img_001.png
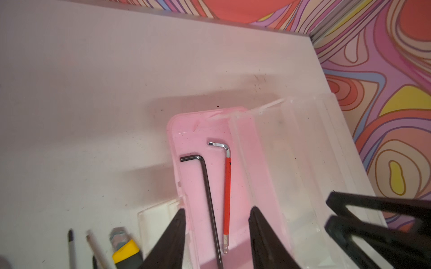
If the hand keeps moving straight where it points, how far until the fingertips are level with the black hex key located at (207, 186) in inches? roughly 5.7 inches
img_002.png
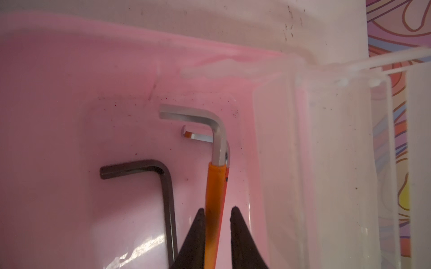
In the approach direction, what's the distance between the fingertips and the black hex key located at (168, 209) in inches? roughly 0.8 inches
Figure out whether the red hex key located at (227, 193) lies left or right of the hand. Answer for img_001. right
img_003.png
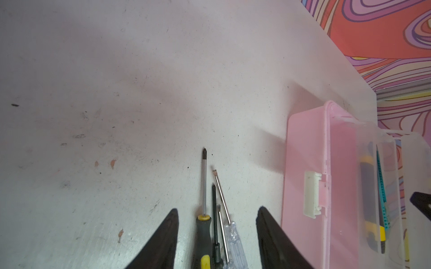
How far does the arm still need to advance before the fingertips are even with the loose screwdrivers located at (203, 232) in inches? roughly 1.7 inches
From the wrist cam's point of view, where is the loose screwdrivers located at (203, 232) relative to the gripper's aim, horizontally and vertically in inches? left by 0.5 inches; down by 3.3 inches
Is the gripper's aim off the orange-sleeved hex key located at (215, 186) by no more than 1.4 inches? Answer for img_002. yes
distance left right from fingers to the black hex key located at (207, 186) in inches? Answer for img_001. left by 0.6 inches
